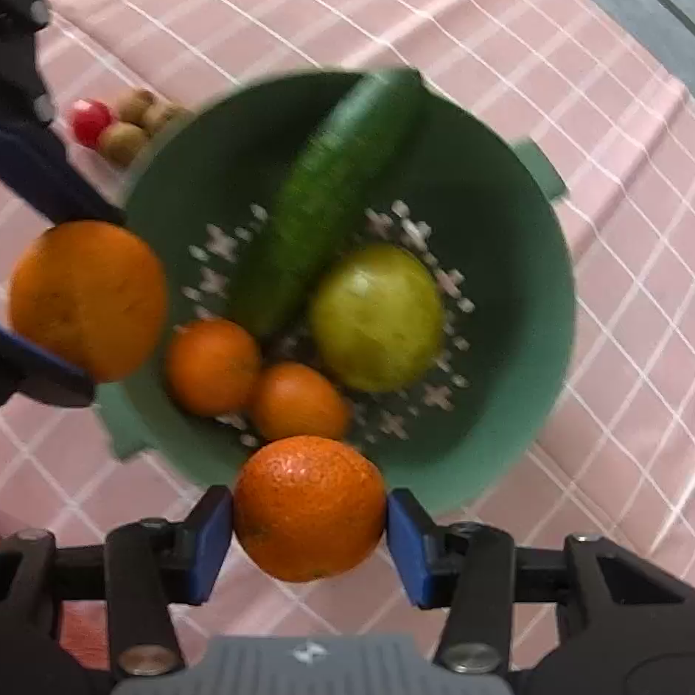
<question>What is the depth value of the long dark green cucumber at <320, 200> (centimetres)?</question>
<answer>Its depth is about 22.3 cm.</answer>
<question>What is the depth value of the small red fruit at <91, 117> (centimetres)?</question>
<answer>Its depth is about 26.9 cm.</answer>
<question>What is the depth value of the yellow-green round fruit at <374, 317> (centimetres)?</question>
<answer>Its depth is about 22.4 cm.</answer>
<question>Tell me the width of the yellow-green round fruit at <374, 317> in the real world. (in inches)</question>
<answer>2.2 in or so.</answer>
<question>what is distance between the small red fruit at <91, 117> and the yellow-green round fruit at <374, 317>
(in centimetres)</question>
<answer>Approximately 19.7 cm.</answer>
